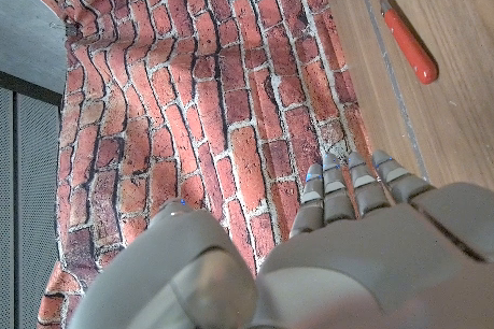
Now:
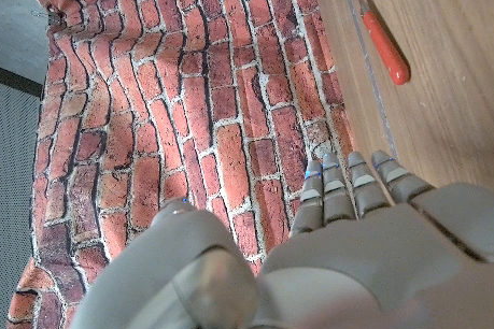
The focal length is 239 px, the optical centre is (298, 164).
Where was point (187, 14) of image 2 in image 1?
[198, 19]
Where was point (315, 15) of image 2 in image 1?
[326, 14]
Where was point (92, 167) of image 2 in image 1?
[111, 173]
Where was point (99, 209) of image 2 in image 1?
[120, 213]
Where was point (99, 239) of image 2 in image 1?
[121, 243]
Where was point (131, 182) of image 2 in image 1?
[149, 186]
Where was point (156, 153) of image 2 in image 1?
[172, 157]
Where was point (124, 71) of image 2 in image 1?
[139, 78]
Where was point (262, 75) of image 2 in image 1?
[274, 77]
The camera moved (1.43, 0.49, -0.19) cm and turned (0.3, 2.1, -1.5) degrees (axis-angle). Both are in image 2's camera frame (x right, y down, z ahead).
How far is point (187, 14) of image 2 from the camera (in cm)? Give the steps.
Match in image 1: (198, 19)
Lens distortion: small, but non-square pixels can throw off triangulation
Depth ≈ 75.1 cm
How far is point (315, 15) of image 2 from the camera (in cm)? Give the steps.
Match in image 1: (326, 14)
Lens distortion: small, but non-square pixels can throw off triangulation
Depth ≈ 66.5 cm
